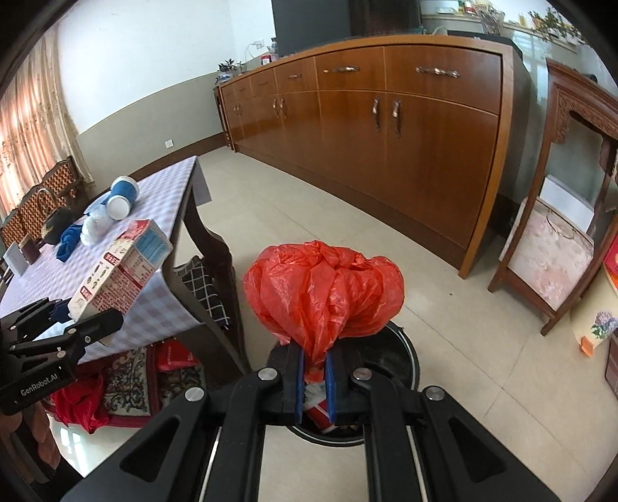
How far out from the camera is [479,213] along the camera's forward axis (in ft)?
1.848

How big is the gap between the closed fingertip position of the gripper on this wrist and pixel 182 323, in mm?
231

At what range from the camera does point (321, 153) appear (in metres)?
1.073

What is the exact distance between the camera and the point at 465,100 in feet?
1.344

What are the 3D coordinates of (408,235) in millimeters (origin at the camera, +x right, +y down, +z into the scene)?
(387, -121, 891)

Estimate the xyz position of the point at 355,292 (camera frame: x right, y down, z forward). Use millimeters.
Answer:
(19, 12, 103)

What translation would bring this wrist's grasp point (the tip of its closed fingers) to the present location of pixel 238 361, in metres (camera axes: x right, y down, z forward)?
(-0.156, 0.166, 0.329)

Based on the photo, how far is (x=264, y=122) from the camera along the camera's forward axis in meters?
1.371

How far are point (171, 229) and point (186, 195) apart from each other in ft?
0.514

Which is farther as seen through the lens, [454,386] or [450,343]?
[450,343]

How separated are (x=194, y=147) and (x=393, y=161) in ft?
8.174

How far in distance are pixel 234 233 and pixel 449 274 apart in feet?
3.082

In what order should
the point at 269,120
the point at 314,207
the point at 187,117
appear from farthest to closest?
the point at 187,117
the point at 269,120
the point at 314,207

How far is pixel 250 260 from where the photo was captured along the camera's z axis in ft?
3.003

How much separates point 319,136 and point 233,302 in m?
0.848

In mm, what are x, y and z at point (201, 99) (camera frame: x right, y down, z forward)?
(-1249, -1884, 1970)

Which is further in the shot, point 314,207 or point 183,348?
point 314,207

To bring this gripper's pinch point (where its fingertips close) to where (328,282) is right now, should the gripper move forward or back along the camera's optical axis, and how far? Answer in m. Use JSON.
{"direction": "back", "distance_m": 0.024}

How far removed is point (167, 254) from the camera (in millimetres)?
181

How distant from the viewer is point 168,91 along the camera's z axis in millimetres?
1696

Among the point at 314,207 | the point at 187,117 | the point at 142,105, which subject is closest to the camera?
the point at 314,207

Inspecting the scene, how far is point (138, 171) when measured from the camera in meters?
2.029

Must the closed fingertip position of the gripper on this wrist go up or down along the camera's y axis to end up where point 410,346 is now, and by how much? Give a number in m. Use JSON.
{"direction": "down", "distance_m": 0.093}

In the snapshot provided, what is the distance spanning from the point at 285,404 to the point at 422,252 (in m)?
0.886

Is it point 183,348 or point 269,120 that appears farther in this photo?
point 269,120

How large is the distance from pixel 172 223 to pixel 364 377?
1.074 feet

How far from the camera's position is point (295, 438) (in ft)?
1.473
